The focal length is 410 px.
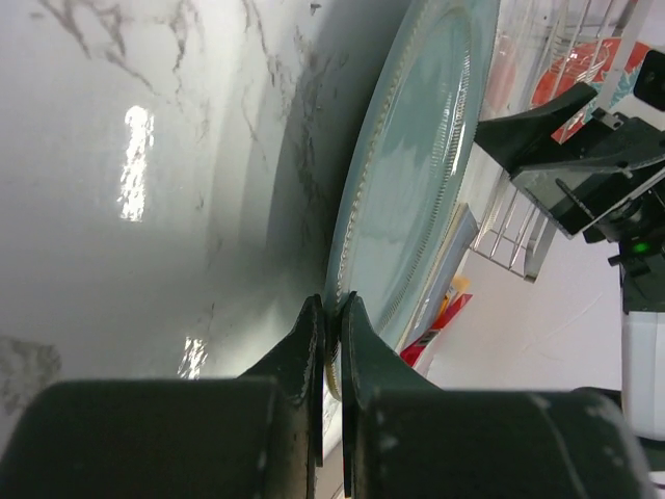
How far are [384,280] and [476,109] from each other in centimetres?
12.1

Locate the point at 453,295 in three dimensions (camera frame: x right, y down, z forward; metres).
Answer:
(0.185, 0.072, 0.654)

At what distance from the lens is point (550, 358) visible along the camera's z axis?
903 mm

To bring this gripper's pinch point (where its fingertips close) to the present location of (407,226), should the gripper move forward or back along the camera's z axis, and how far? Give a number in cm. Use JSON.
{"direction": "forward", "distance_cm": 9.2}

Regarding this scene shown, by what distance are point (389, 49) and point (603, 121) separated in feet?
0.95

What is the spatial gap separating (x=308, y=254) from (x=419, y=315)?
242 millimetres

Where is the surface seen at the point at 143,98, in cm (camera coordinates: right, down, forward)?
(-3.7, -2.9, 7.6)

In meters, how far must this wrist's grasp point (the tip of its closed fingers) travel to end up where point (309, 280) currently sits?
0.03

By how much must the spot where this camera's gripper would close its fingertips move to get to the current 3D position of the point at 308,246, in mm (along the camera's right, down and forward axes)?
(-10, -20, 13)

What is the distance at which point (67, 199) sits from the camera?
0.229ft

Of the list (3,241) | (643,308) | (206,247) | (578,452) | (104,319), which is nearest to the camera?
(578,452)

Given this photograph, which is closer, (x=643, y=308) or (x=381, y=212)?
(x=381, y=212)

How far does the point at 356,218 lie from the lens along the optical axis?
12.6 centimetres

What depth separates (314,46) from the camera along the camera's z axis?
0.387ft

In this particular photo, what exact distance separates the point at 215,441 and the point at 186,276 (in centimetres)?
8.0

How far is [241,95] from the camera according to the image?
99 mm

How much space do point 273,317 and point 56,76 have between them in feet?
0.36

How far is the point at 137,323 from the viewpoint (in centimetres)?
9.5

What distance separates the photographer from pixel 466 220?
39.8cm

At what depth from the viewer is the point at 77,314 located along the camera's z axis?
0.08 meters

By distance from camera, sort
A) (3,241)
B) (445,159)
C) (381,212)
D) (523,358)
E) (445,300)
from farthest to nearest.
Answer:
1. (523,358)
2. (445,300)
3. (445,159)
4. (381,212)
5. (3,241)

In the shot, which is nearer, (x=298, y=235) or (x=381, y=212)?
(x=298, y=235)

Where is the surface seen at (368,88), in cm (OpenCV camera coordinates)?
(1.2, -6.4, 15.9)

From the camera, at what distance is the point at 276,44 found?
10.3 cm

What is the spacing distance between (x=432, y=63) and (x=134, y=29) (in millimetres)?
148

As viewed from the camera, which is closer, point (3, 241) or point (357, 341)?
point (3, 241)

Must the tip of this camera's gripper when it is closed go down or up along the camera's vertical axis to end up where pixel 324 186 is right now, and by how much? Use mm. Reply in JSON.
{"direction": "up", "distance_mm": 43}
